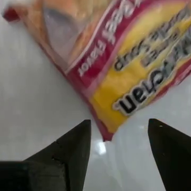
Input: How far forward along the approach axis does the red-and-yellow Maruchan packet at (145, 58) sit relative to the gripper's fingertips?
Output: ~0.5 in
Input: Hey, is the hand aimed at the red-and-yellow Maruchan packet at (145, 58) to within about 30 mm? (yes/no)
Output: No
